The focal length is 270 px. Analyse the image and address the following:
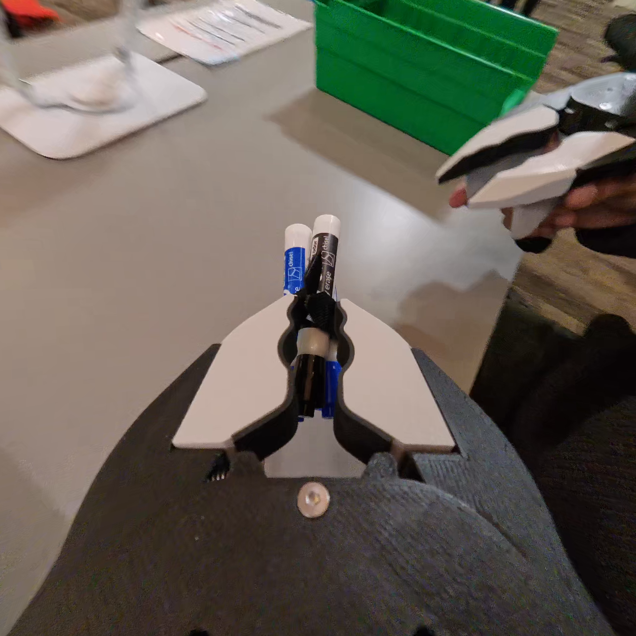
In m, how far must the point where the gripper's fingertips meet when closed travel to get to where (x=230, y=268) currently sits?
0.14

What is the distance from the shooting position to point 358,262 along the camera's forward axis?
27.4 cm

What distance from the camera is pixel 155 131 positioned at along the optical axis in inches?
13.18

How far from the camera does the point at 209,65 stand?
1.397 feet

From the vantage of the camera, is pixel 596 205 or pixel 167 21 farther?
pixel 167 21

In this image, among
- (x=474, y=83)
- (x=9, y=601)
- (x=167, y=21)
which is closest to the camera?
(x=9, y=601)

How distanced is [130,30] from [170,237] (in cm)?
30.3

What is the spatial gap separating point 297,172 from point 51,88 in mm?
335

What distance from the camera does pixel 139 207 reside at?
0.900ft

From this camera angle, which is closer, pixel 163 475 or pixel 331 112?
pixel 163 475

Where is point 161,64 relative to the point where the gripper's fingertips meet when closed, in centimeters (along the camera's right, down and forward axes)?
(-24.2, -38.6, 27.0)

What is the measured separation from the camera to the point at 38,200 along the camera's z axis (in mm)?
264

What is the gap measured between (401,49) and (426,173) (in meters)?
0.14

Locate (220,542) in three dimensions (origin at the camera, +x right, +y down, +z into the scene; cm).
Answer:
(-1.6, 3.7, 4.5)

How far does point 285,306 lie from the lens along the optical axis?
11.6 cm

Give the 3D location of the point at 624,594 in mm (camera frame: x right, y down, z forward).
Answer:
(171, 154, 149)

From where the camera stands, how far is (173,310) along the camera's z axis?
22.6 cm

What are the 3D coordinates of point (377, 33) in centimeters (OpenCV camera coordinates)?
(7.3, -35.1, 32.9)

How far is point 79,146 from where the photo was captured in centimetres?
30.0

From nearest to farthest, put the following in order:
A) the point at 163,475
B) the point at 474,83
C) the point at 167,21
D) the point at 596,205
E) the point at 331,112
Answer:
the point at 163,475 → the point at 596,205 → the point at 474,83 → the point at 331,112 → the point at 167,21

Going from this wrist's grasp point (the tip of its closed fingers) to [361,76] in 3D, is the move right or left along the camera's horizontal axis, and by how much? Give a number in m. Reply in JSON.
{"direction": "right", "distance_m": 0.064}

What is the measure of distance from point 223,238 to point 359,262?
14.0cm

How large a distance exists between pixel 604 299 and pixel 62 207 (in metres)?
1.87

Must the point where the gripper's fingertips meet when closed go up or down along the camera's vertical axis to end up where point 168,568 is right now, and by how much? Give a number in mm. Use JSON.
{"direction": "down", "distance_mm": 48}

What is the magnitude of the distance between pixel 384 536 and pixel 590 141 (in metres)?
0.25

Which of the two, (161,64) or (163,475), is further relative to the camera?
(161,64)

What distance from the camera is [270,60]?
1.502ft
